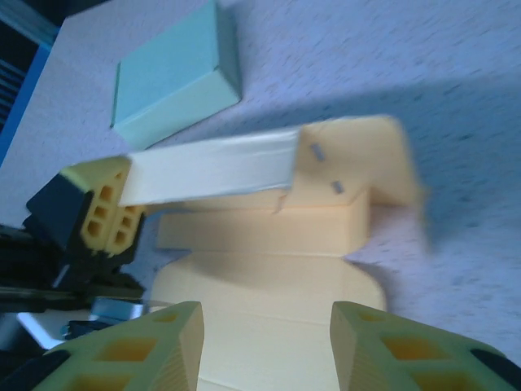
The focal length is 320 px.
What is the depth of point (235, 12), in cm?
37.7
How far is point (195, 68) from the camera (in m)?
0.311
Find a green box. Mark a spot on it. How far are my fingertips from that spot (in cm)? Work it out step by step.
Where the fingertips would meet: pixel (266, 317), depth ≈ 9.3 cm
Green box: pixel (175, 77), depth ≈ 32.3 cm
Forward = object depth - fingertip depth = 32.3 - 9.3 = 23.0 cm
Right of the fingertips ≈ -8.9 cm
Down from the fingertips ≈ -15.8 cm
Total distance = √(forward² + right² + down²) = √(23.0² + (-8.9)² + (-15.8)²) = 29.3 cm
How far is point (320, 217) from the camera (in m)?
0.247
